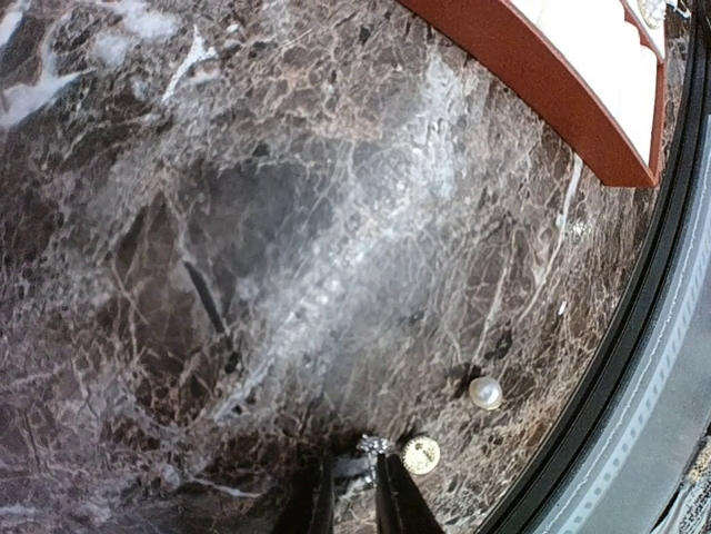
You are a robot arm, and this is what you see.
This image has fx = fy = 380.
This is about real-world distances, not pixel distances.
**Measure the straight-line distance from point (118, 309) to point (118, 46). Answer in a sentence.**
My estimate is 55 mm.

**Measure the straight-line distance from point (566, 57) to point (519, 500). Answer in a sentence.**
My estimate is 174 mm.

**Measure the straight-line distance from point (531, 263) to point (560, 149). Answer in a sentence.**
My estimate is 42 mm.

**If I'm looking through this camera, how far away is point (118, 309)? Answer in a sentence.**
It's about 69 mm away.

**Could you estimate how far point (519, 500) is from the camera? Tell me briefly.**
Roughly 140 mm.

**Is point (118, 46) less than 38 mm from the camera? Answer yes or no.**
no

